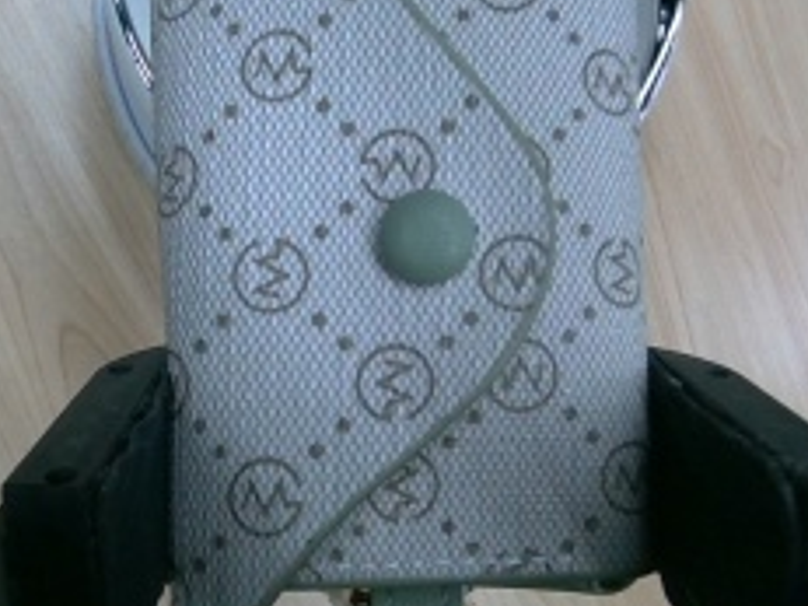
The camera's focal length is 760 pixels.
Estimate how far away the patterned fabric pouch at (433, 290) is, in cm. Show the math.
True size ≈ 5.0 cm
Edges: (166, 290), (641, 290)
Size in the image = 641 − 166 = 475 px
Depth = focal length × true size / size in the image = 760 × 5.0 / 475 = 8.0 cm
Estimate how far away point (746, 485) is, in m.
0.070
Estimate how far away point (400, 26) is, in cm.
7.9
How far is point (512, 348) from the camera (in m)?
0.078
